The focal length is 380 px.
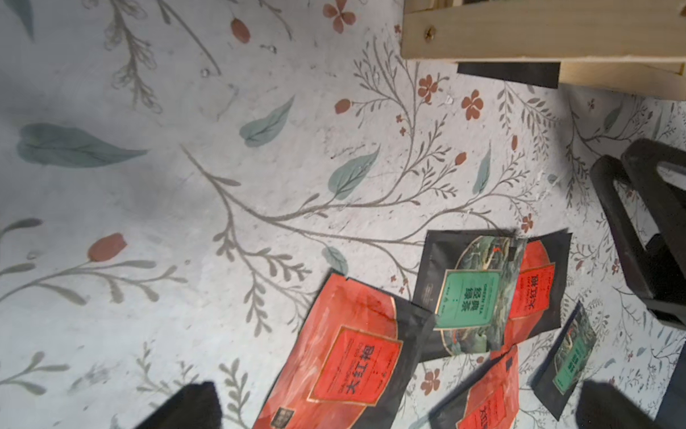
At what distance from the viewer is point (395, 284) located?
0.21 meters

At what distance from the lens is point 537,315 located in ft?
0.97

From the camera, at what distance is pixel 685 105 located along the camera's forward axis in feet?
1.16

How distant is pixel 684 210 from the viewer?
0.573ft

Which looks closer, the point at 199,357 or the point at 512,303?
the point at 199,357

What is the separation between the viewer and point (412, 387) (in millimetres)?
247

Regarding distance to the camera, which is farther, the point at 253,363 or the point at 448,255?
the point at 448,255

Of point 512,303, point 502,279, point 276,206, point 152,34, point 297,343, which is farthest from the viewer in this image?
point 512,303

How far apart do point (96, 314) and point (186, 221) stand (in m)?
0.04

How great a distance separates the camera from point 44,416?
150 mm

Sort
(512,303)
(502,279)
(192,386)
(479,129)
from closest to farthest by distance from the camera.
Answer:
(192,386), (479,129), (502,279), (512,303)

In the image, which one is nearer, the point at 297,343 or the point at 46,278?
the point at 46,278

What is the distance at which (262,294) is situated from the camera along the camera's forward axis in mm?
177

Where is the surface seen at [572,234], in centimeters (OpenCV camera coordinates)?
(19.3, 1.6, 30.0)

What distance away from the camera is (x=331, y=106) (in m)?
0.17

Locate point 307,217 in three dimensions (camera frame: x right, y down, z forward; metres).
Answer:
(-0.015, 0.001, 0.176)

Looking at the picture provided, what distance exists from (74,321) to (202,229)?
0.156ft

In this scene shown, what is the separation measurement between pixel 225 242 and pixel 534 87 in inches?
7.97

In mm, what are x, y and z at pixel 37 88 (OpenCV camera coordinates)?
(-88, -35, 122)

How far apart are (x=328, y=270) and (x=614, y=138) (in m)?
0.28

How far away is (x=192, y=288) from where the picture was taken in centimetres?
16.1

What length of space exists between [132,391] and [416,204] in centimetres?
14.4
